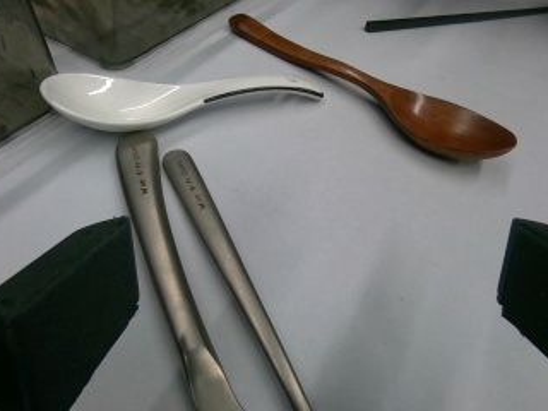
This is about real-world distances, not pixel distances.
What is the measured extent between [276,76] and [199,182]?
7.8 centimetres

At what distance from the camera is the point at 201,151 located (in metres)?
0.18

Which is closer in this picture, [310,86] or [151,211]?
[151,211]

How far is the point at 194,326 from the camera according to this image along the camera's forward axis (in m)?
0.12

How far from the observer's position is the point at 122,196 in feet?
0.52

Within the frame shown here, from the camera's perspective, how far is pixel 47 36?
0.22m

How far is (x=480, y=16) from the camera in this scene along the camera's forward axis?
29.9 cm

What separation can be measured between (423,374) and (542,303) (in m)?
0.07

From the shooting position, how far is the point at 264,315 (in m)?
0.13

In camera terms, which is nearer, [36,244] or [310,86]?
[36,244]

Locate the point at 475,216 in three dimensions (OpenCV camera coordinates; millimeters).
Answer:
(94, 5, 170)

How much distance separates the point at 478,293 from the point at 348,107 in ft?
0.39

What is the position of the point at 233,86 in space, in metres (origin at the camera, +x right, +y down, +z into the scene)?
(-0.020, -0.060, 0.189)

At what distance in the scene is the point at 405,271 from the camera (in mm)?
149

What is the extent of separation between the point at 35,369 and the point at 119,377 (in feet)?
0.23

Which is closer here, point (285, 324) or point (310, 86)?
point (285, 324)

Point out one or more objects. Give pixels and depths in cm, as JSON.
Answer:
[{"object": "glossy white ceramic spoon", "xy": [144, 96], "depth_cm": 18.1}]

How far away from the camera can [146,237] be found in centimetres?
14.1
